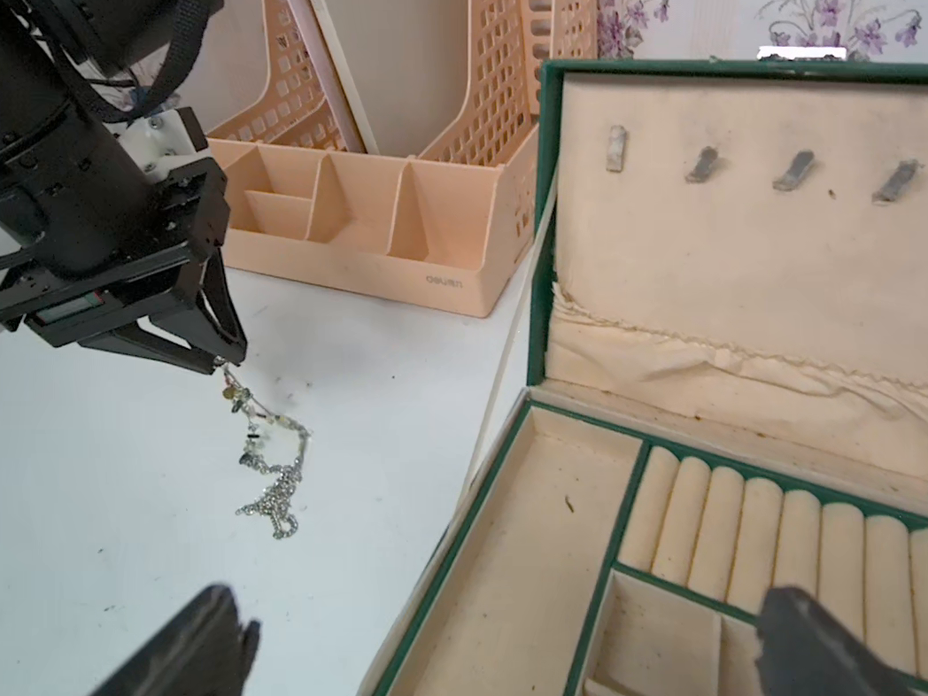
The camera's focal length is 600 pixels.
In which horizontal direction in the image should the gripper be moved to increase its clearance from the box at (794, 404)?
left
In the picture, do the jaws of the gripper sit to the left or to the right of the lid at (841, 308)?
left
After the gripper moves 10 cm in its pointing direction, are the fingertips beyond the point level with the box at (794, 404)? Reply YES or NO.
NO
